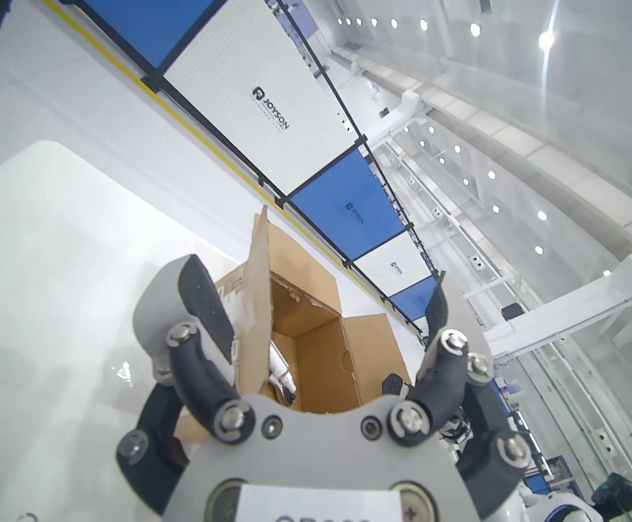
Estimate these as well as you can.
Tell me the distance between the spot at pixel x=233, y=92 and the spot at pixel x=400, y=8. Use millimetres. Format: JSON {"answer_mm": 6424}
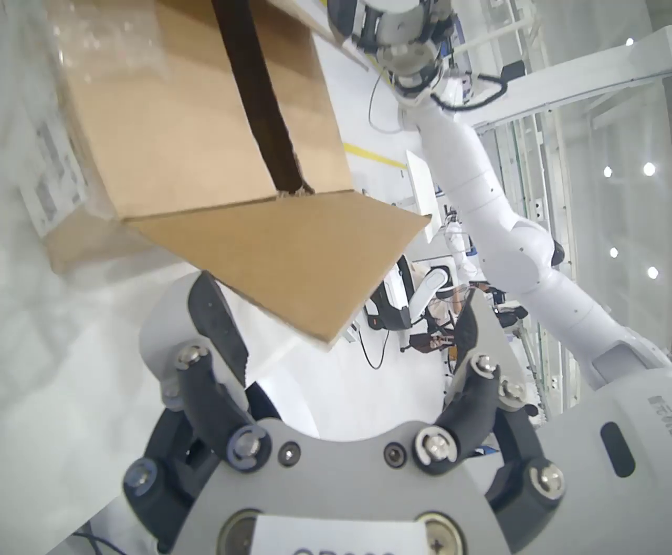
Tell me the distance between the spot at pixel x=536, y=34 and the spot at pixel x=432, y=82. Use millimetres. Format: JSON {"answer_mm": 6887}
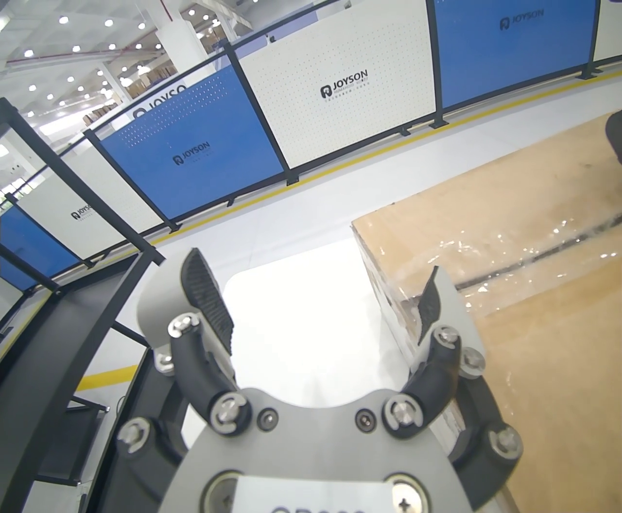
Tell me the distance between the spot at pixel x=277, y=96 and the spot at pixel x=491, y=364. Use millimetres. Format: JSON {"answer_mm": 2357}
